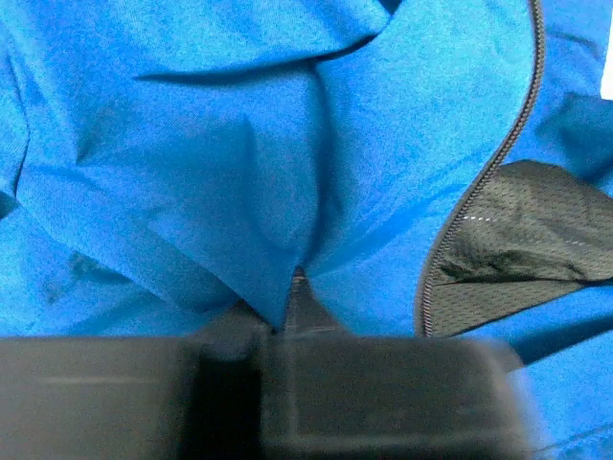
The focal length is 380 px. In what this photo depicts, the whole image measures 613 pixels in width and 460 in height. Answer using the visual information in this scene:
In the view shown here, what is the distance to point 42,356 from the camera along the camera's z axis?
34 millimetres

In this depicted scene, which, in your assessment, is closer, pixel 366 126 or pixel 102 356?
pixel 102 356

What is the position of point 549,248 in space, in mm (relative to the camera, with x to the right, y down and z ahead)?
(107, 6, 159)

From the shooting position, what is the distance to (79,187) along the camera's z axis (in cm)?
13.1

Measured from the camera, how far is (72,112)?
0.126m

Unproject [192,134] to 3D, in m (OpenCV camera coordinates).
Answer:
(-0.038, -0.035, 0.134)

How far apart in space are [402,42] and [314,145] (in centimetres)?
4.7

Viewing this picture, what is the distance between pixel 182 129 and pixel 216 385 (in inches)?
4.19

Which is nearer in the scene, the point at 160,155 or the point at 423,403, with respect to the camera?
the point at 423,403

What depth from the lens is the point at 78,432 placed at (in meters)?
0.030

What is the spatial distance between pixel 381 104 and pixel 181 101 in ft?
0.234

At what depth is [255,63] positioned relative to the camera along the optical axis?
0.437 feet

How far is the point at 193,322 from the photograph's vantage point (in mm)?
139

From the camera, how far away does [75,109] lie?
0.414 ft

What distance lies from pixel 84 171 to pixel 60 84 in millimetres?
29

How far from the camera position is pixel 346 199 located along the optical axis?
0.453 ft
